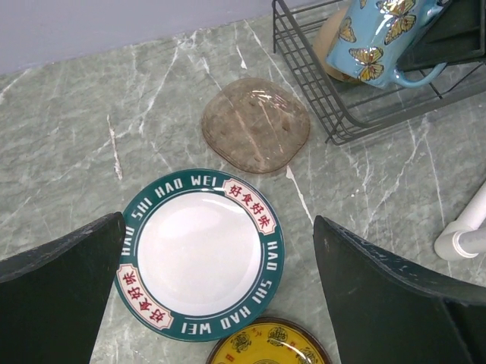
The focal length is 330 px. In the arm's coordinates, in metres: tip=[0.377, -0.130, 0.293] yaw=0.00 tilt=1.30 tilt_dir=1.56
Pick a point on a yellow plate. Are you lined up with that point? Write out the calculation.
Yellow plate: pixel (273, 341)
Spot straight below the gripper: (214, 285)
Gap right in the image ≈ 0.071 m
Gap up in the image ≈ -0.060 m
Image right, in the arm's axes = (cos(yaw), sin(yaw)) = (cos(0.00), sin(0.00)) = (1.000, 0.000)
Image up, in the arm's axes = (-sin(yaw), cos(yaw)) = (0.000, 1.000)
Move = gap right × image right + gap up × image up = 0.071 × (1.000, 0.000) + (-0.060) × (0.000, 1.000) = (0.071, -0.060) m
Goal = tip + move = (0.377, -0.130) + (0.071, -0.060) = (0.448, -0.190) m
Distance to move = √(0.071² + (-0.060)²) = 0.093 m
Lined up (within 0.02 m)? 0.093 ≥ 0.02, so no
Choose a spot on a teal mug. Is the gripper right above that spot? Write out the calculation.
Teal mug: pixel (383, 23)
Spot straight below the gripper: (214, 285)
Gap right in the image ≈ 0.166 m
Gap up in the image ≈ 0.248 m
Image right, in the arm's axes = (cos(yaw), sin(yaw)) = (cos(0.00), sin(0.00)) = (1.000, 0.000)
Image up, in the arm's axes = (-sin(yaw), cos(yaw)) = (0.000, 1.000)
Move = gap right × image right + gap up × image up = 0.166 × (1.000, 0.000) + 0.248 × (0.000, 1.000) = (0.166, 0.248) m
Goal = tip + move = (0.377, -0.130) + (0.166, 0.248) = (0.543, 0.118) m
Distance to move = √(0.166² + 0.248²) = 0.298 m
Lined up (within 0.02 m)? 0.298 ≥ 0.02, so no
